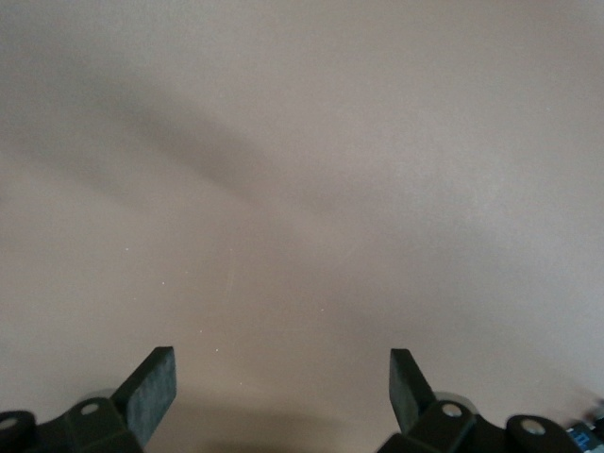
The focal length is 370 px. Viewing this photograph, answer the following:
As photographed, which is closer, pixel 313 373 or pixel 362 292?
pixel 362 292

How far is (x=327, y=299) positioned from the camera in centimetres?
33.8

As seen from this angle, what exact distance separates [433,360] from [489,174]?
7.66 inches

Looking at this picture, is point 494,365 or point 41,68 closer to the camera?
point 41,68

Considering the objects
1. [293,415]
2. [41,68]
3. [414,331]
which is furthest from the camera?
[293,415]

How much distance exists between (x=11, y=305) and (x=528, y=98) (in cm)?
46.9

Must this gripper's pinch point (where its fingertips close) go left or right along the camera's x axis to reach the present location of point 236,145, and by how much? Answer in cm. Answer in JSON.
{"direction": "left", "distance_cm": 4.3}

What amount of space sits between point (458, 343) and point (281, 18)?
0.332 metres

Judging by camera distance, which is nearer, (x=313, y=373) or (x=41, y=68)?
(x=41, y=68)

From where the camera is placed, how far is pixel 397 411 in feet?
0.447

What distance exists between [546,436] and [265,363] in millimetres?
298

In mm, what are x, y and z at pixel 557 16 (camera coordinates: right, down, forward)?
(183, -155, 264)

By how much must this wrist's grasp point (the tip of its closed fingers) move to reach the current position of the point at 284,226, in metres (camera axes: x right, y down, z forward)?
(-0.007, -0.066, 0.146)

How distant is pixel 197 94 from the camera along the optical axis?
0.882ft

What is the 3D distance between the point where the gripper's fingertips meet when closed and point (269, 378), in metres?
0.224

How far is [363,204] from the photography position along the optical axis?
1.007 ft

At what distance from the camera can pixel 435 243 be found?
12.74 inches

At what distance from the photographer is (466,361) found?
37.5 cm

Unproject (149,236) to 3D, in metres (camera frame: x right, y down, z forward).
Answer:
(-0.131, 0.005, 0.306)

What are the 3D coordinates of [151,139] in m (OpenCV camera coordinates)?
(-0.117, -0.070, 0.278)

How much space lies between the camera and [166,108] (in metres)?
0.271

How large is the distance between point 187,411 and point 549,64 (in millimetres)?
452

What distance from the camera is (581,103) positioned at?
28.6cm

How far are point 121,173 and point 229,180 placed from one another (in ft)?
0.278

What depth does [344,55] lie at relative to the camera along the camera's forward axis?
0.869 ft

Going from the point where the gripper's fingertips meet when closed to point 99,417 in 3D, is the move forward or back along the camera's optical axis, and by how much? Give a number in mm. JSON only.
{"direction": "back", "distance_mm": 65}

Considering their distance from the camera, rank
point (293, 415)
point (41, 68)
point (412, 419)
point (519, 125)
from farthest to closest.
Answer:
point (293, 415) > point (519, 125) > point (41, 68) > point (412, 419)
